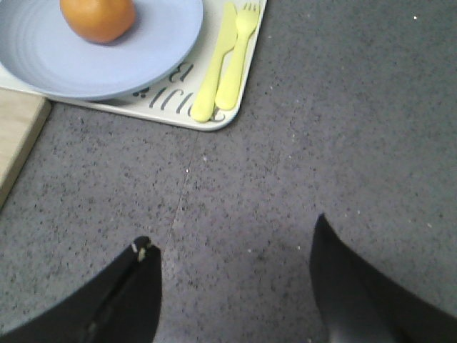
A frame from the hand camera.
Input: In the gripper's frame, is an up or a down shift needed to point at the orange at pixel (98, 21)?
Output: Move up.
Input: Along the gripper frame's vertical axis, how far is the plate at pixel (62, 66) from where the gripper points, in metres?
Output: It's 0.03 m up.
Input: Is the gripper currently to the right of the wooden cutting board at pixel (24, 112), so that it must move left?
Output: yes
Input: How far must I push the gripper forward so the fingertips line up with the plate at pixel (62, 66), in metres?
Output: 0.30 m.
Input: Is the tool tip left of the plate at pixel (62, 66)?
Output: no
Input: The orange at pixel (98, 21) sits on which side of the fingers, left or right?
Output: For the orange at pixel (98, 21), it's left.
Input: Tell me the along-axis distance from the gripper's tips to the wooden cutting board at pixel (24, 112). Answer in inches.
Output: Roughly 10 in ahead of the tips.
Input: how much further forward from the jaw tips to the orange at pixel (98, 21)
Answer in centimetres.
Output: Approximately 28 cm.
